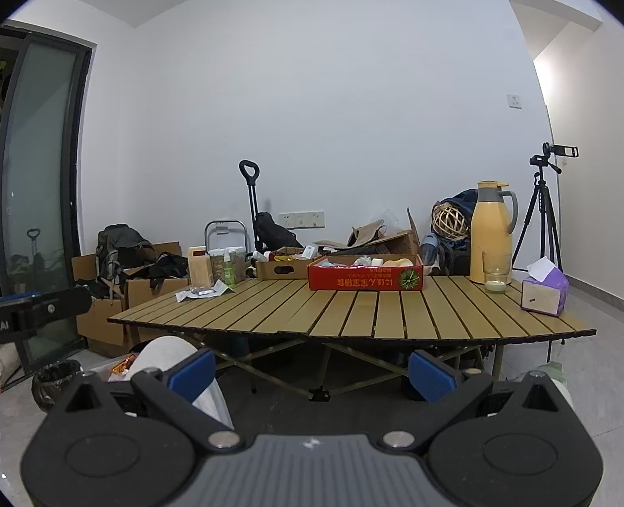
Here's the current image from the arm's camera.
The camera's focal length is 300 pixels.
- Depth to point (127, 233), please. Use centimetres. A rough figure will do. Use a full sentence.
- Along the camera's viewing axis, point (127, 233) is 174 cm out.
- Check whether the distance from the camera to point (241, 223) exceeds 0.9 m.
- Yes
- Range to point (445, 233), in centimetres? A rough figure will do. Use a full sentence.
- Point (445, 233) appears at a camera distance of 132 cm.
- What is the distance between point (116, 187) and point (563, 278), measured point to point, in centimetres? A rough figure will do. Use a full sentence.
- Measured point to point, point (116, 187) and point (563, 278) are 256 cm apart.
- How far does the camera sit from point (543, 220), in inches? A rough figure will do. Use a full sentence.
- The camera is separated from point (543, 220) by 42 in.
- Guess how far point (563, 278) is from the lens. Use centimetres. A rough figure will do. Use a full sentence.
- The distance between the lens and point (563, 278) is 51 cm.
